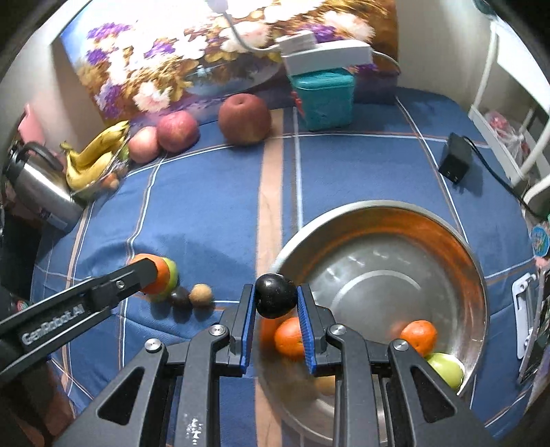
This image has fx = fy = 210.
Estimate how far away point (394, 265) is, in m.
0.190
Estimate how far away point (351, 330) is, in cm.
7.5
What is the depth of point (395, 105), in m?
0.281
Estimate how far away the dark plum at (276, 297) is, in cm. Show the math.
Actual size ≈ 2.6 cm
Edges: (276, 273), (276, 318)
Apparent size = 318 - 273 = 45 px
Distance = focal length * actual size / apparent size = 210 * 2.6 / 45 = 12.1 cm
